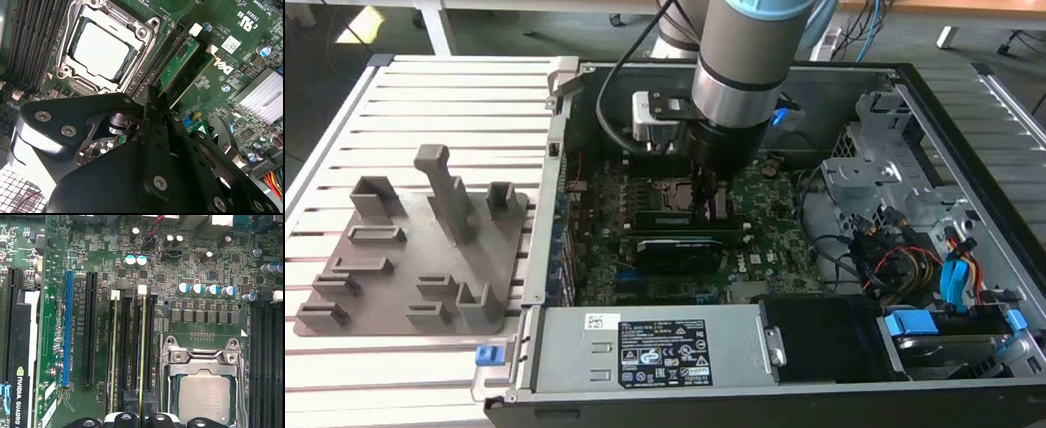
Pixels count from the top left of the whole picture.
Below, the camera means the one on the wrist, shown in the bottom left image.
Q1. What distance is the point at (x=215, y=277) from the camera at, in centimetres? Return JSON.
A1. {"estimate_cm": 20.2}

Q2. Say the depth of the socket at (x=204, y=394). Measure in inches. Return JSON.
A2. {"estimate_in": 7.6}

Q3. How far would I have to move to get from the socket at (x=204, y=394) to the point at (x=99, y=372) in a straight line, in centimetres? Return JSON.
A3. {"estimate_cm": 8.9}

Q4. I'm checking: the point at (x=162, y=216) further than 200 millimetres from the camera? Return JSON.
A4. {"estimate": false}

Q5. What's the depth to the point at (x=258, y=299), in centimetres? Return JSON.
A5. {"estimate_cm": 20.3}

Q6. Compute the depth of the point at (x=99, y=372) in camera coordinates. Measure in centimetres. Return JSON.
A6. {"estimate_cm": 18.5}

